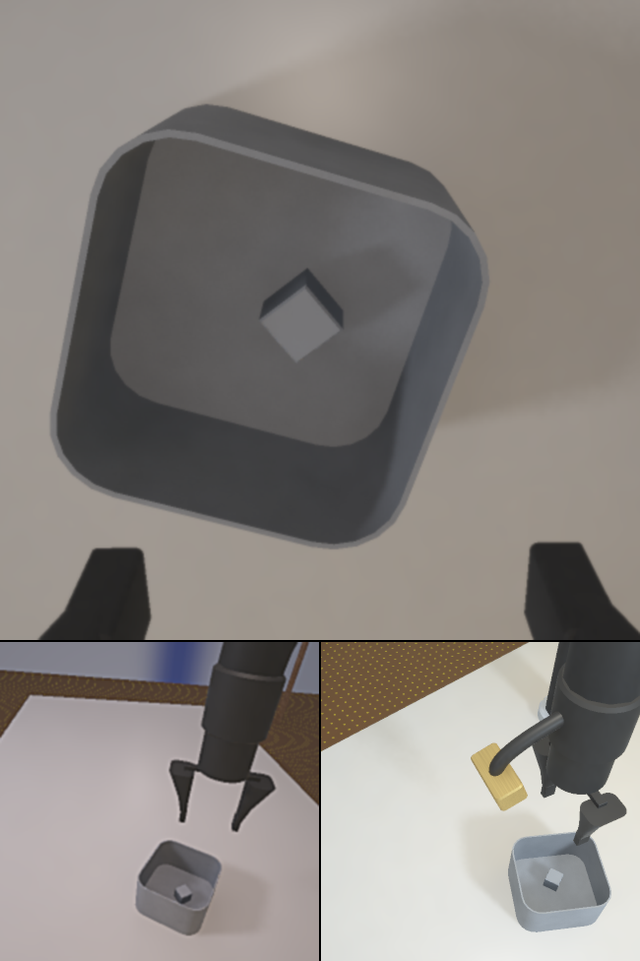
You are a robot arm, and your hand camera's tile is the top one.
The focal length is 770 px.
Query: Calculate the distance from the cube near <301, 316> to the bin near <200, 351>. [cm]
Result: 5.0
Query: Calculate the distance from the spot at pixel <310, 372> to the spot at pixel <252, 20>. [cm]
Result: 12.7
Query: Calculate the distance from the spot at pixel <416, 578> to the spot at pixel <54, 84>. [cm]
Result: 24.4
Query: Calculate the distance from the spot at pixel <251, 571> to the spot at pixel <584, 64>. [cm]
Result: 24.0
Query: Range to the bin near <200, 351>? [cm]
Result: 29.2
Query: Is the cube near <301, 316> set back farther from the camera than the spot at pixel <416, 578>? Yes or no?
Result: no
